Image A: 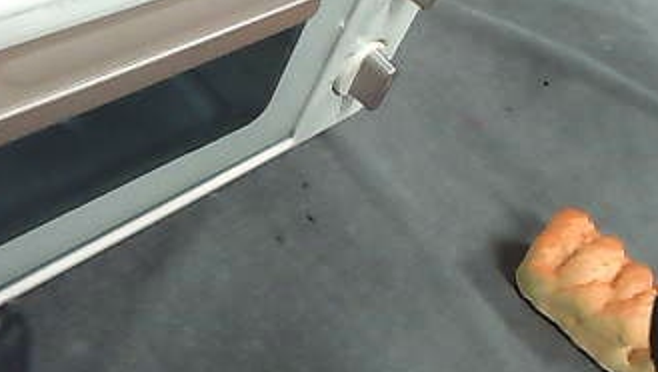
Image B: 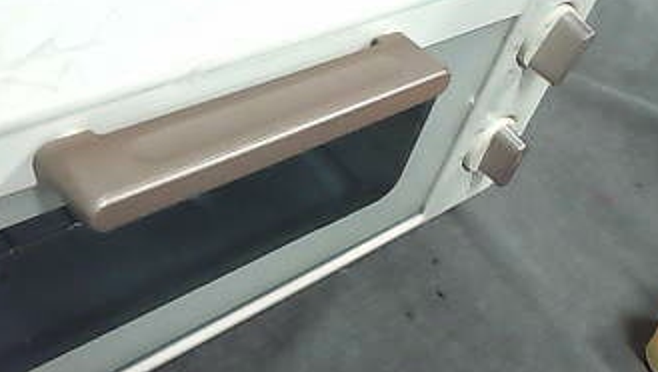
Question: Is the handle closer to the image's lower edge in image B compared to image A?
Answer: yes

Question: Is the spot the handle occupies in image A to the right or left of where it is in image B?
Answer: left

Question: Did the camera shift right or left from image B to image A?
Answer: right

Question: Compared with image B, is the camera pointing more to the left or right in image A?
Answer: right

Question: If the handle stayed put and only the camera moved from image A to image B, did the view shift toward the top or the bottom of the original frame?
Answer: the top

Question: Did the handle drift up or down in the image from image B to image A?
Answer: up

